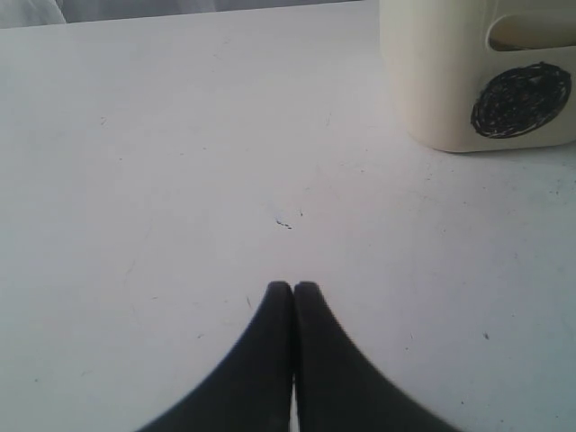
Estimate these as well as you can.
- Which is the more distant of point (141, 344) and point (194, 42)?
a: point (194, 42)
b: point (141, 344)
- a
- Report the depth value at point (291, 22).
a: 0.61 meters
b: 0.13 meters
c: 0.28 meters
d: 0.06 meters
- a
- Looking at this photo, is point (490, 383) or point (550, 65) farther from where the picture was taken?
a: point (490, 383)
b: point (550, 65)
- b
